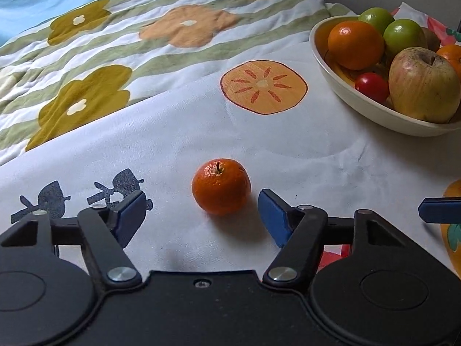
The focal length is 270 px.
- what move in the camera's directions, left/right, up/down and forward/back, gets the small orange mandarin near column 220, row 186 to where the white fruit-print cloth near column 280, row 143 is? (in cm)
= right: 5.0, up: 2.3 and forward: 4.9
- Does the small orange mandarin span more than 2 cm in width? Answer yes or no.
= yes
